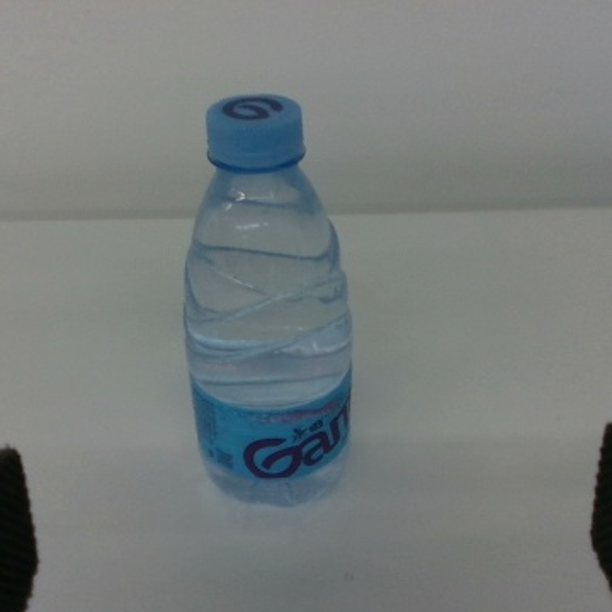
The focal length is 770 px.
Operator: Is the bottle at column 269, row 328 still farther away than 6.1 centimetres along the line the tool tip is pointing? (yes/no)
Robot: yes
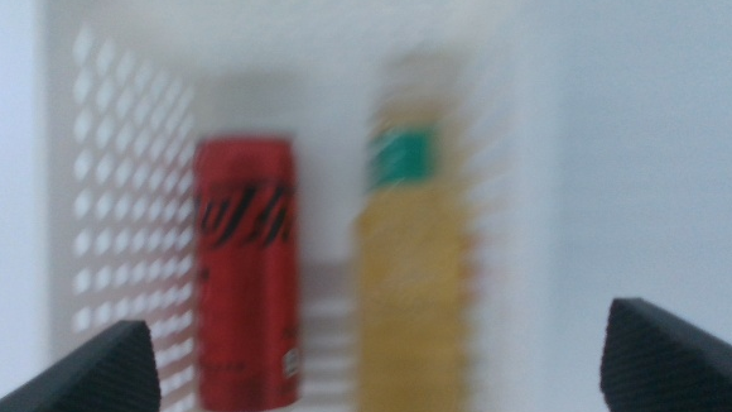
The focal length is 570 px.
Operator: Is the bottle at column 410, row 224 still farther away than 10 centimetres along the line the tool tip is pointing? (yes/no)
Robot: yes
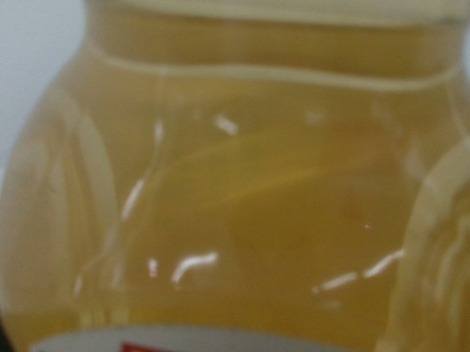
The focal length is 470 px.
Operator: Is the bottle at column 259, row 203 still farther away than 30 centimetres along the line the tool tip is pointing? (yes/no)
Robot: no
